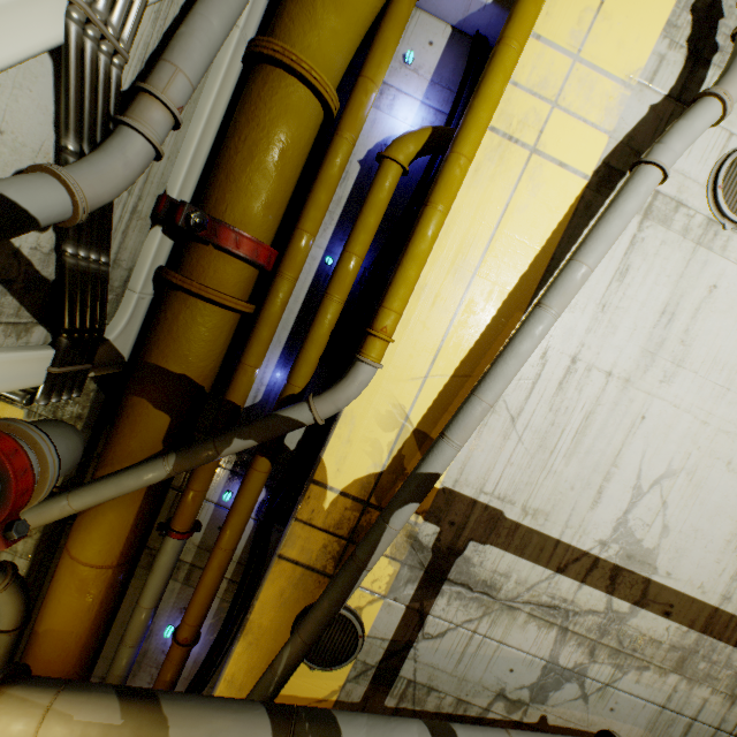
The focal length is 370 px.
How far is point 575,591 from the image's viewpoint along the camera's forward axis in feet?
13.9

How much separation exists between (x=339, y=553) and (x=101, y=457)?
8.73 feet

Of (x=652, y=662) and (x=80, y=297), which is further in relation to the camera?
(x=652, y=662)

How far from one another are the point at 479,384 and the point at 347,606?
115 inches

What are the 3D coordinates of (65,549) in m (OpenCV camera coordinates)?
(-3.15, 1.88, 3.83)

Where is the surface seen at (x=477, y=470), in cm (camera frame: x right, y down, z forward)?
(119, 112, 404)

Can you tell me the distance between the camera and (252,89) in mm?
3357

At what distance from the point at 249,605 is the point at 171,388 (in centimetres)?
293

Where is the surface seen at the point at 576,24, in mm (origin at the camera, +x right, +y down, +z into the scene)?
(2020, -3341, 3582)

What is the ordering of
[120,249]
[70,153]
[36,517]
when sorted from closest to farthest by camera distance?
[70,153] < [120,249] < [36,517]

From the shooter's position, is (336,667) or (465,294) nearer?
(465,294)

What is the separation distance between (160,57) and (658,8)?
4.58 meters

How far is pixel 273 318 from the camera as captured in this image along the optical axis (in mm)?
3850

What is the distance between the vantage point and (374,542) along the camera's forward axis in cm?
358

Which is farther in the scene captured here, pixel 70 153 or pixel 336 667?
pixel 336 667

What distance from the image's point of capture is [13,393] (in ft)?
9.23

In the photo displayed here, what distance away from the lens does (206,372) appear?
3.78 metres

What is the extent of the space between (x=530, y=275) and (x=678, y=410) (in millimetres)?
2246

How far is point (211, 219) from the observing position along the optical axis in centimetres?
331

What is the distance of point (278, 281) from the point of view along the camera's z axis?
3.79 m

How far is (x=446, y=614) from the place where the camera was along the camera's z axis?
4219 mm

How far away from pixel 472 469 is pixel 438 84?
4.22 meters

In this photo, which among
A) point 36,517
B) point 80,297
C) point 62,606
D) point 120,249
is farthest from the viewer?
point 62,606
